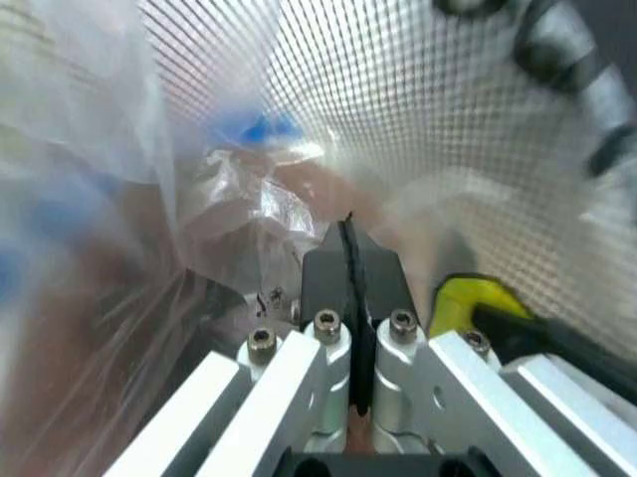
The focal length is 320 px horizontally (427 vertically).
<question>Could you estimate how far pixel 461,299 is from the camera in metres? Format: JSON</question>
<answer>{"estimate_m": 0.136}</answer>
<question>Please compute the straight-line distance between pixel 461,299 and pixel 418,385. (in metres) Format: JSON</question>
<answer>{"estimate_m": 0.068}</answer>
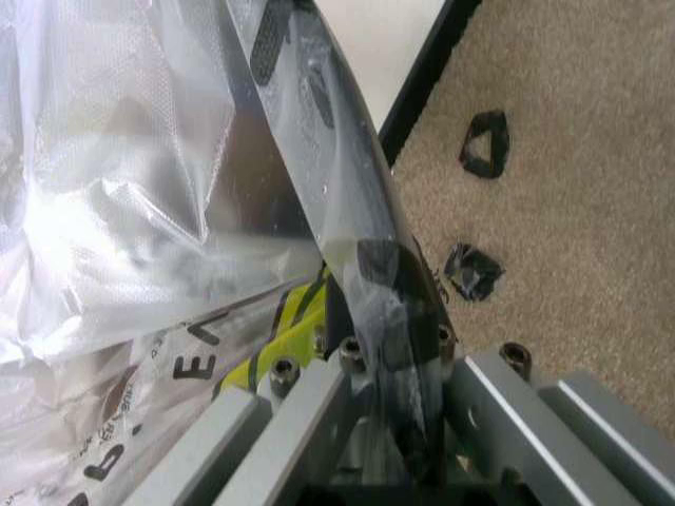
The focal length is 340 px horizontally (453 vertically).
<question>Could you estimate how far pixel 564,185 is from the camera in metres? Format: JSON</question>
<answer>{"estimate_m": 0.364}</answer>
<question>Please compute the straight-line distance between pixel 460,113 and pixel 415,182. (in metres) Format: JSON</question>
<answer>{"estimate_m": 0.091}</answer>
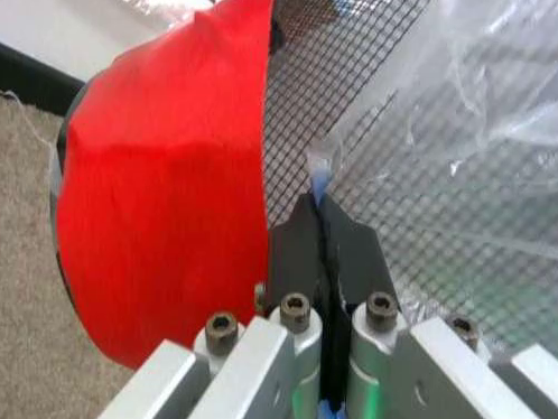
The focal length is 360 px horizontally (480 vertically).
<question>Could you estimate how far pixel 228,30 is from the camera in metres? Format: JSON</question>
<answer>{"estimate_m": 0.157}</answer>
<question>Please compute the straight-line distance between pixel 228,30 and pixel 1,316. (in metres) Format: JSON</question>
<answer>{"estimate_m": 0.309}</answer>
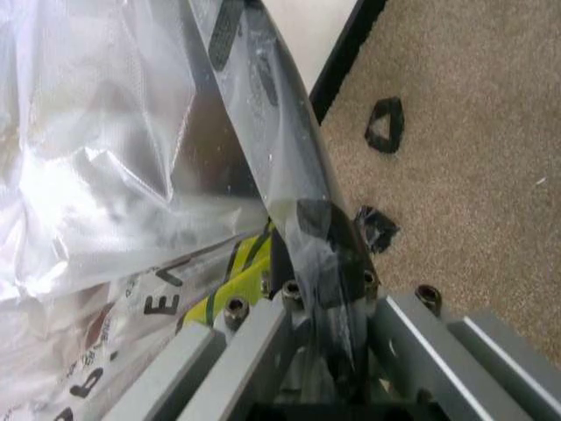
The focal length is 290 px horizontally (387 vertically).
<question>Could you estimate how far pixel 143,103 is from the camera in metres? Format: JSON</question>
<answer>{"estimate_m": 0.129}</answer>
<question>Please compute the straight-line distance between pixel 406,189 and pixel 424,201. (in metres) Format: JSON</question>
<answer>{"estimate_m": 0.028}</answer>
